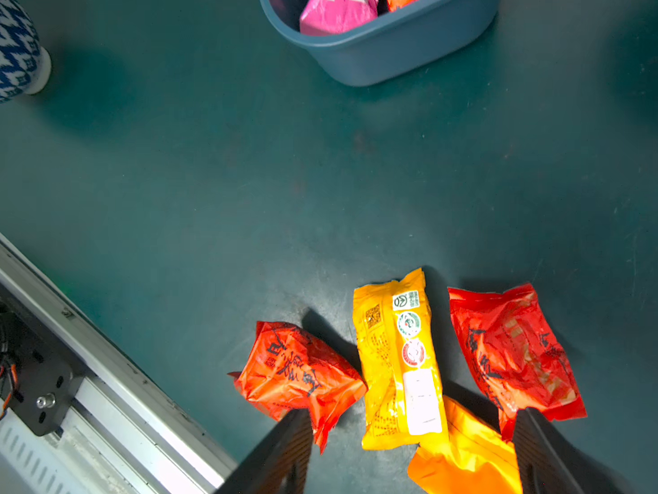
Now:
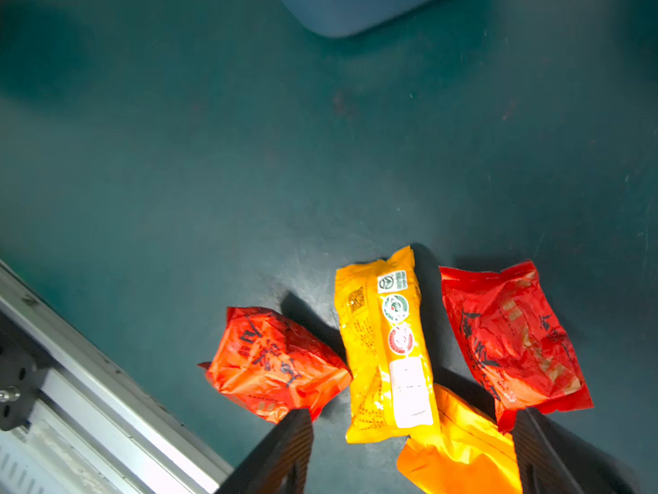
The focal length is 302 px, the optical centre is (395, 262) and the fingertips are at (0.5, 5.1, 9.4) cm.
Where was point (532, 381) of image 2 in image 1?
[532, 392]
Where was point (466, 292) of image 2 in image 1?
[472, 310]
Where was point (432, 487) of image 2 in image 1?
[440, 492]
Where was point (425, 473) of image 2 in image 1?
[434, 479]
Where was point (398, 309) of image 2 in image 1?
[411, 325]
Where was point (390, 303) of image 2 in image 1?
[404, 320]
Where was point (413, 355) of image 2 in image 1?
[425, 367]
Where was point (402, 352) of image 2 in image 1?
[414, 364]
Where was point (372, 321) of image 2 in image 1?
[387, 336]
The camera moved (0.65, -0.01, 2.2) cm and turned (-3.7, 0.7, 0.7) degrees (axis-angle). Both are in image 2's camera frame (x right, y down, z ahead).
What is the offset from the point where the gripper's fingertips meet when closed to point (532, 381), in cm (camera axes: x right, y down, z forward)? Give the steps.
Match in image 1: (532, 392)
Lens distortion: small
With the camera's turn undone = (532, 392) rotated by (3.7, -0.7, -0.7) degrees = (526, 367)
Parallax in y = 367 − 381 = -14 px
Pixels from centre = 367 − 262 = 105 px
Depth = (focal length × move down − pixels from centre × move ahead) ÷ parallax = (302 × (-0.01) − 105 × 2.2) ÷ (-14) = (-3.02 − 231) ÷ (-14) = -234.02 ÷ (-14) = 16.7 cm
Right of the camera ≈ 7.5 cm
Down from the camera ≈ 6.2 cm
Offset = (right, down, depth) − fingertips = (7.5, 6.2, 16.7) − (0.5, 5.1, 9.4) = (7.0, 1.1, 7.3) cm
If I closed now, would that point be between the fingertips? no
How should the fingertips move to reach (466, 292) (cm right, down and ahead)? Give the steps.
Match in image 1: (472, 310)
Lens distortion: small
With the camera's turn undone = (472, 310) rotated by (3.7, -0.7, -0.7) degrees = (468, 289)
Parallax in y = 289 − 292 = -3 px, too small to triangulate
Depth ≈ 17.0 cm
Right of the camera = (x − centre x) × depth ÷ focal length = (466 − 395) × 17.0 ÷ 302 = 4.0 cm
Down from the camera = (y − centre y) × depth ÷ focal length = (292 − 262) × 17.0 ÷ 302 = 1.7 cm
Offset = (right, down, depth) − fingertips = (4.0, 1.7, 17.0) − (0.5, 5.1, 9.4) = (3.5, -3.4, 7.6) cm
If I closed now, would that point be between the fingertips? no
